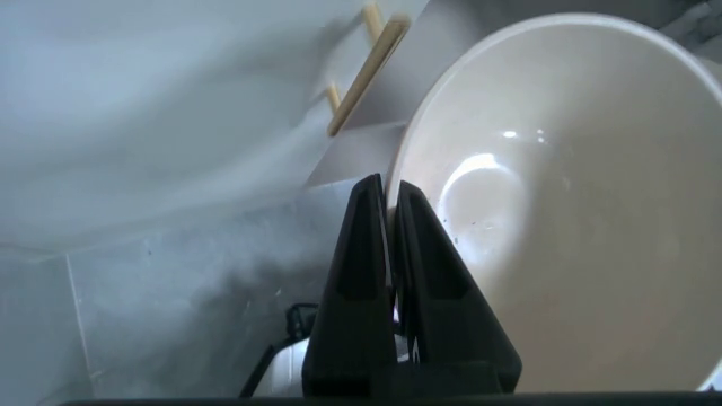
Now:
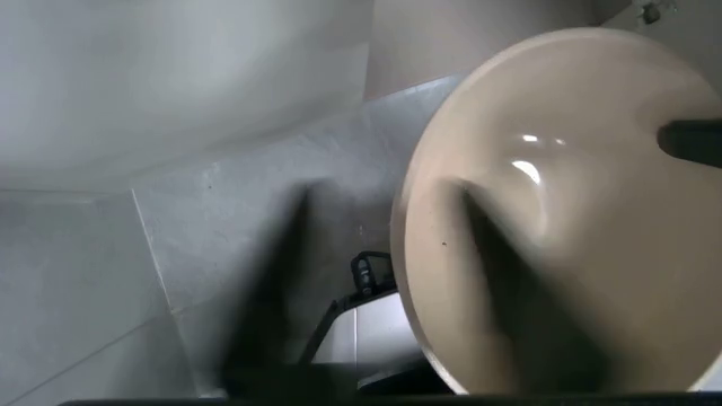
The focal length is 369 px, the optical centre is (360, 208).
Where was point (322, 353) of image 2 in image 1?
[263, 387]
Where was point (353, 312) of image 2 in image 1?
[289, 350]
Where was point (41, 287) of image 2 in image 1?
[0, 337]
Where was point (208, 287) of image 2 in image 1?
[134, 348]
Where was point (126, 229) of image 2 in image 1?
[62, 290]
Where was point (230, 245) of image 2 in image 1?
[163, 307]
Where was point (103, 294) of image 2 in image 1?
[39, 352]
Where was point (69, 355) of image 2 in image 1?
out of view
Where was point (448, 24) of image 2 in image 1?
[358, 144]
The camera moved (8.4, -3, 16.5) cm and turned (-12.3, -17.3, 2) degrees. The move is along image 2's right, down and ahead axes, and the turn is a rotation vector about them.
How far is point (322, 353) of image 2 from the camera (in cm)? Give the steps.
Match in image 1: (263, 387)
Lens distortion: small
Without the rotation = (263, 387) rotated by (12.3, 17.3, -2) degrees = (384, 294)
Disparity in x = 384 − 322 = 62 px
Pixels from centre = 384 − 360 = 24 px
Depth = (focal length × move right − pixels from centre × move ahead) / disparity = (369 × 8.4 − 24 × 16.5) / 62 = (3099.6 − 396) / 62 = 2703.6 / 62 = 43.6 cm
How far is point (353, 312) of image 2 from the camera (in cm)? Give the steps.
Match in image 1: (289, 350)
Lens distortion: small
Without the rotation = (289, 350) rotated by (12.3, 17.3, -2) degrees = (406, 264)
Disparity in x = 406 − 353 = 53 px
Pixels from centre = 406 − 360 = 46 px
Depth = (focal length × move right − pixels from centre × move ahead) / disparity = (369 × 8.4 − 46 × 16.5) / 53 = (3099.6 − 759) / 53 = 2340.6 / 53 = 44.2 cm
